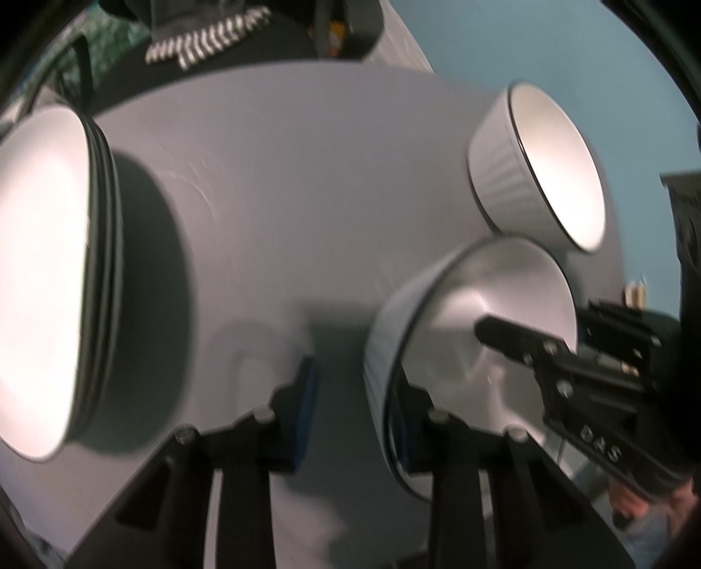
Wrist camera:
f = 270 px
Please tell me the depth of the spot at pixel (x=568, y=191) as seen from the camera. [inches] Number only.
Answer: 5.2
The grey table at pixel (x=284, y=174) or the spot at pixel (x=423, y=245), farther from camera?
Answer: spot at pixel (x=423, y=245)
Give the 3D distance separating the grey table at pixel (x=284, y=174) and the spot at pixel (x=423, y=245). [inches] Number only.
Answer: 3.3
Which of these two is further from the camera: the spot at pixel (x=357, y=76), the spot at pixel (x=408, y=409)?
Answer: spot at pixel (x=357, y=76)
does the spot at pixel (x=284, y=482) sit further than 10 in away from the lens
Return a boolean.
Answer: false
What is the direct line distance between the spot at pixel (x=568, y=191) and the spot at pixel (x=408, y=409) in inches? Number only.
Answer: 7.2
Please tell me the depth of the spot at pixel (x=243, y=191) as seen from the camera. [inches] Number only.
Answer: 4.6
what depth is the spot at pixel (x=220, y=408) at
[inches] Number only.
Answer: 4.6
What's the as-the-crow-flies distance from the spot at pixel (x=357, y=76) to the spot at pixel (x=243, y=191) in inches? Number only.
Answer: 4.3
